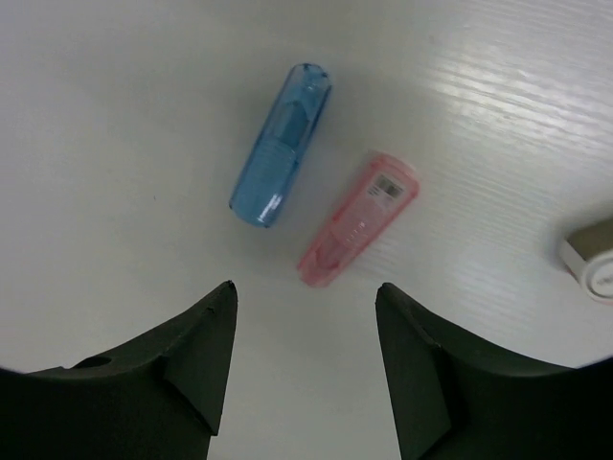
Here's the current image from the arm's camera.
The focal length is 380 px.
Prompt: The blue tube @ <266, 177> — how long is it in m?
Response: Approximately 0.085 metres

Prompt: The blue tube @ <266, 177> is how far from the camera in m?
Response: Approximately 0.189 metres

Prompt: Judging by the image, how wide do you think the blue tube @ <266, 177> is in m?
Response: Approximately 0.024 metres

